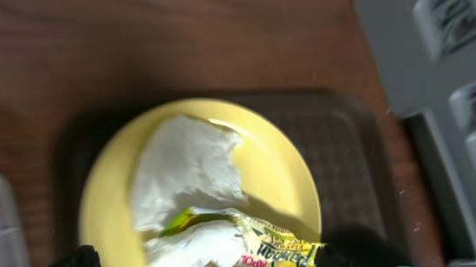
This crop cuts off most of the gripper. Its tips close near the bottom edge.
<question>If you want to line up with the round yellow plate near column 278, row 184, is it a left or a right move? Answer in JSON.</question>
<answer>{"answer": "right"}</answer>
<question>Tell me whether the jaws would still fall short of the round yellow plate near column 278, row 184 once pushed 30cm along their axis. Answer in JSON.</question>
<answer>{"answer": false}</answer>
